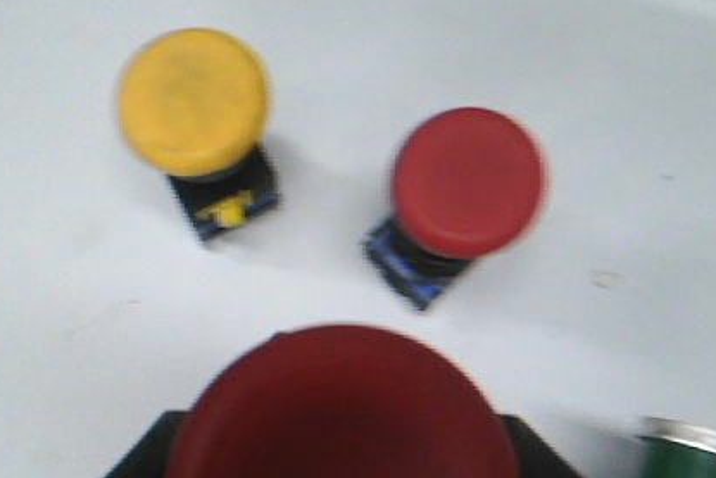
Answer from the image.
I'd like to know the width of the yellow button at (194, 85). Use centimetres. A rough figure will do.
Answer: My estimate is 4 centimetres.
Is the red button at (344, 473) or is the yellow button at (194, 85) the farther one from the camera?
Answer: That would be the yellow button.
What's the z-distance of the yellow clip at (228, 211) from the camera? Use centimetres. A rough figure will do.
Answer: It's about 24 centimetres away.
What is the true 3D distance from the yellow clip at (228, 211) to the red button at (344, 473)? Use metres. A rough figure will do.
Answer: Around 0.16 metres, point to point.
